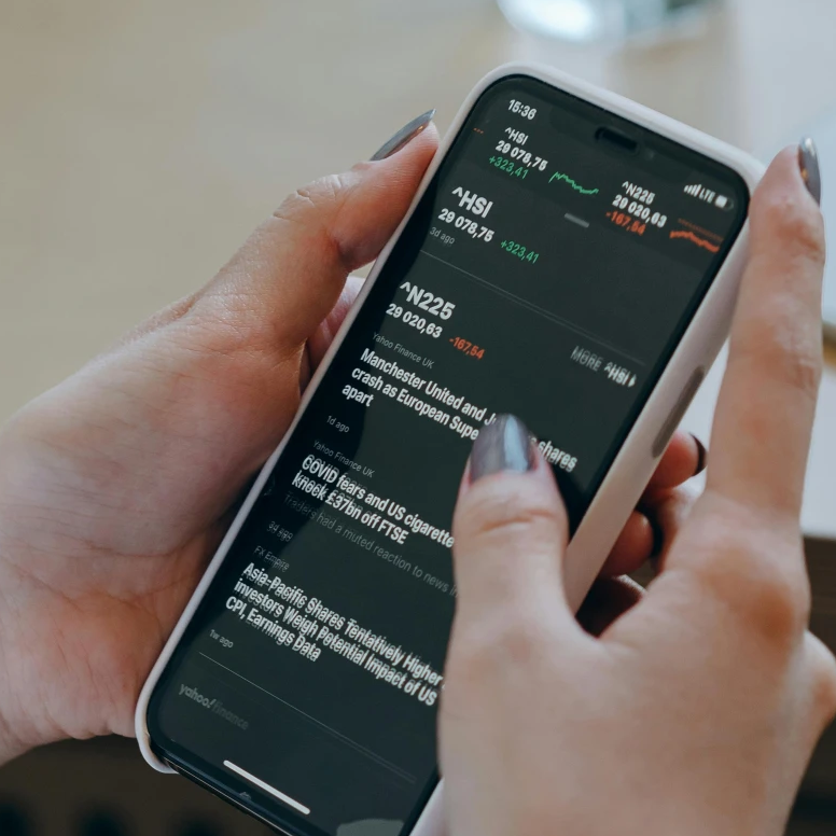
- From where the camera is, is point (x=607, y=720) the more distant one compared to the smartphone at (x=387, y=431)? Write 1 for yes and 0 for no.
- 0
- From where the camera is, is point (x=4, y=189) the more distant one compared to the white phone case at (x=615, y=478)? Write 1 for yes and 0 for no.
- 1
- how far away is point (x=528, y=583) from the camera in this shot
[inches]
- 20.0 inches
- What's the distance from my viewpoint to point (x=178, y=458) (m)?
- 0.592 meters
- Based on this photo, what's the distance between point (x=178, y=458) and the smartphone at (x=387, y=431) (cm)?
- 3.5 centimeters
